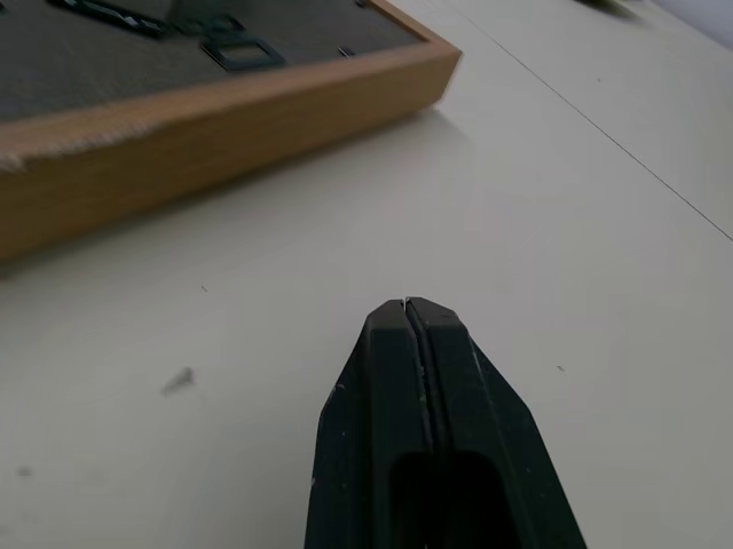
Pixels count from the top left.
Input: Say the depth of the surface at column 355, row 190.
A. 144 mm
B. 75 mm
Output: A
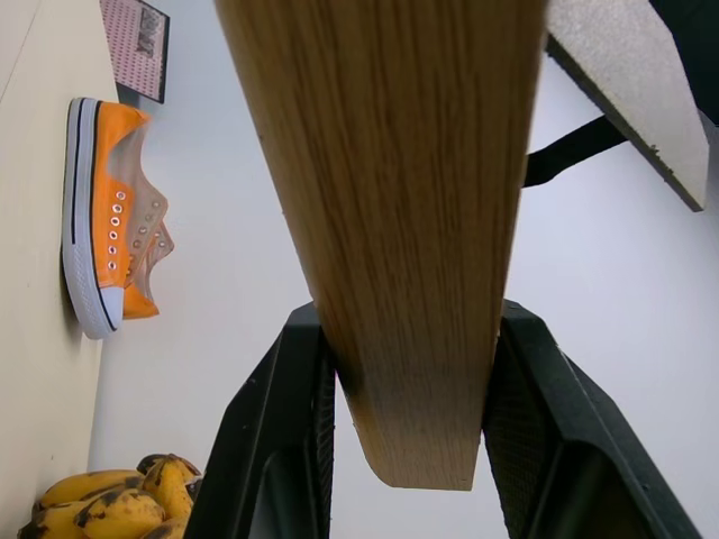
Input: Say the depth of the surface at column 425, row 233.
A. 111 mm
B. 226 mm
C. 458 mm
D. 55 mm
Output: D
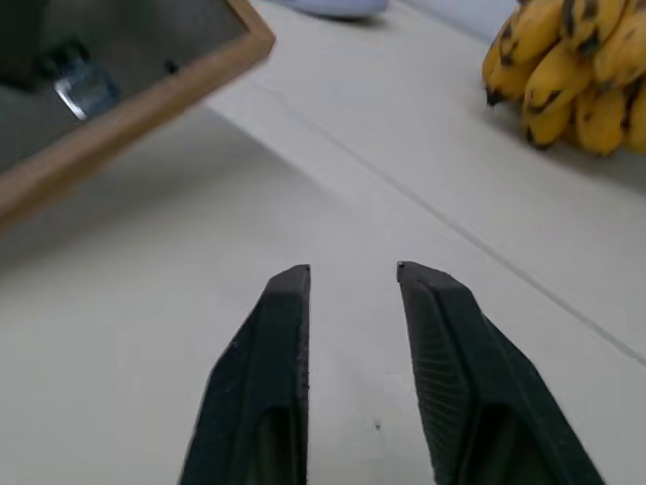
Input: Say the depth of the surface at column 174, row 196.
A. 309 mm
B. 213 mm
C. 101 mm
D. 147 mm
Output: B
